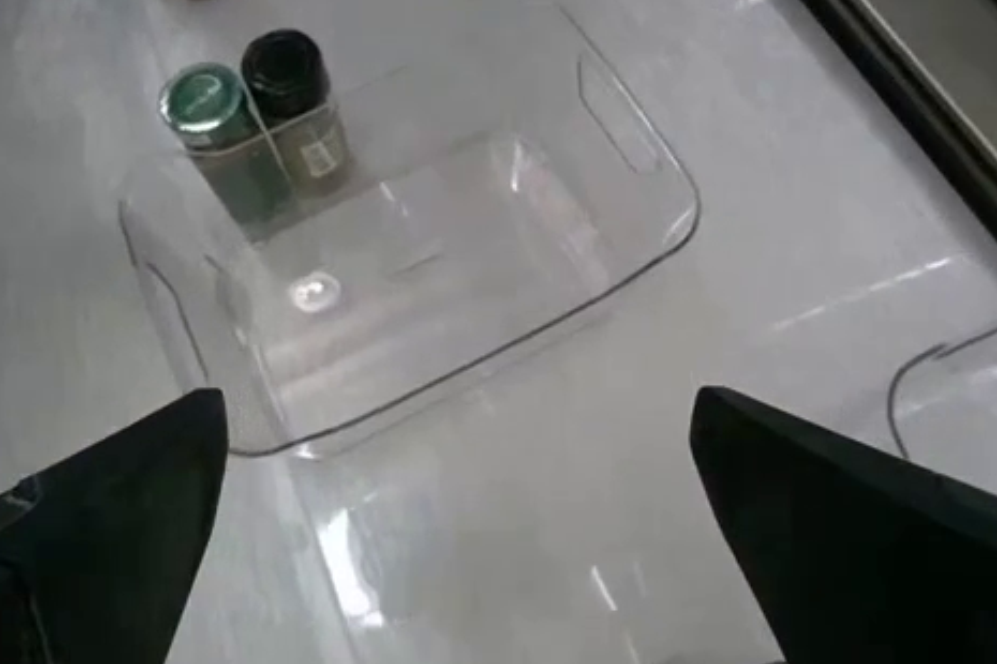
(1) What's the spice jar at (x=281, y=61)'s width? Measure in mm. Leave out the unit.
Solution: 35
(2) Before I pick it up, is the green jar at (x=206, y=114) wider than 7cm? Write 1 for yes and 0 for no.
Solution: 0
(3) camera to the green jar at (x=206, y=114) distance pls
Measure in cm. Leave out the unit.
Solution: 36.0
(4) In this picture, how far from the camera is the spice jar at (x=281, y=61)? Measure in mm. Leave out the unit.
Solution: 371
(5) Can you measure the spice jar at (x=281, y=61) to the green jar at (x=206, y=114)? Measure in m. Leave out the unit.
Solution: 0.050
